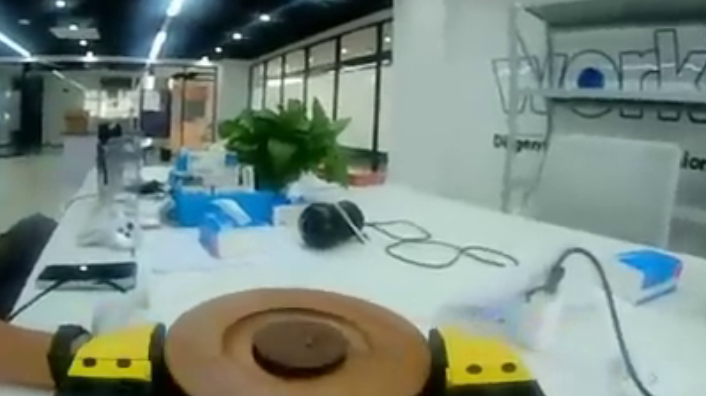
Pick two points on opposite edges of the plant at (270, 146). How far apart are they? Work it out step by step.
Real size ≈ 29.3 cm
Edges: (230, 151), (336, 140)
Apparent size = √((336 - 230)² + (151 - 140)²) = 107 px
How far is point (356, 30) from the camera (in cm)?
510.2
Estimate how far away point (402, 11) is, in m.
3.490
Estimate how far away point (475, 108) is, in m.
3.002
